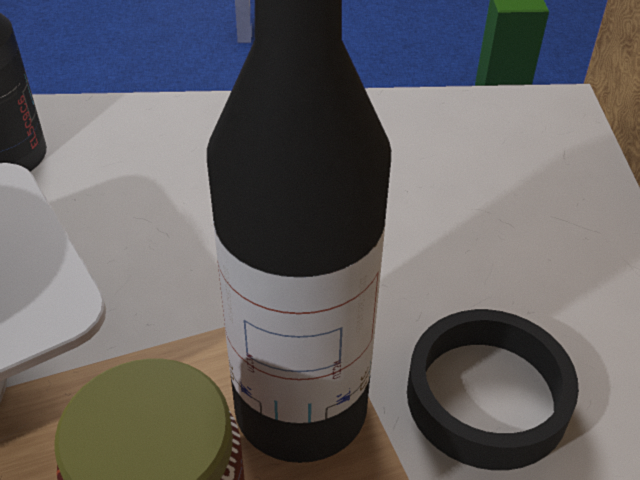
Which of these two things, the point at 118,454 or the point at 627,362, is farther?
the point at 627,362

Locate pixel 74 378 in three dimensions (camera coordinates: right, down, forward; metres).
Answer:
(-0.143, 0.081, 0.481)

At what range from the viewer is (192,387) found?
332 millimetres

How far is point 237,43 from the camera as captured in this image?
7.909 feet

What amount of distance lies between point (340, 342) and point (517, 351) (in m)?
0.163

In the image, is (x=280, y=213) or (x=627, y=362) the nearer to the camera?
(x=280, y=213)

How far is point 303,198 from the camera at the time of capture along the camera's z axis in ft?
1.015

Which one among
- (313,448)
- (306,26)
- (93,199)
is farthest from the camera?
(93,199)

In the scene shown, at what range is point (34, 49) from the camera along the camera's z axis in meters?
2.375

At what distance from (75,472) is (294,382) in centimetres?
11.7

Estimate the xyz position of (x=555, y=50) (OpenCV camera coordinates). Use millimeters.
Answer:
(688, -554, 2406)

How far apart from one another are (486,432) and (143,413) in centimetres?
19.4

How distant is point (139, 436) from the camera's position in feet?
1.038

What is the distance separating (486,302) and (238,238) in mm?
242

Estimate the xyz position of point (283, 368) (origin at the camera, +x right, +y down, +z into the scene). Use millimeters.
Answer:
(-17, 60, 384)

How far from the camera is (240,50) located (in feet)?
7.825

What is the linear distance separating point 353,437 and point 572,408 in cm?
11.9

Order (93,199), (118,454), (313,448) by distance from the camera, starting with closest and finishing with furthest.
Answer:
(118,454) < (313,448) < (93,199)

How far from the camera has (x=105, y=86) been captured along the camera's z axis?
225.3 cm

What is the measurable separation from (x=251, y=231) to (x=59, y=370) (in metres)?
0.220

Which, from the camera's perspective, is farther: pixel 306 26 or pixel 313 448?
pixel 313 448

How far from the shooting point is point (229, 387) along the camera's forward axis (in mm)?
478

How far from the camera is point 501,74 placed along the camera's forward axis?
2.142 meters
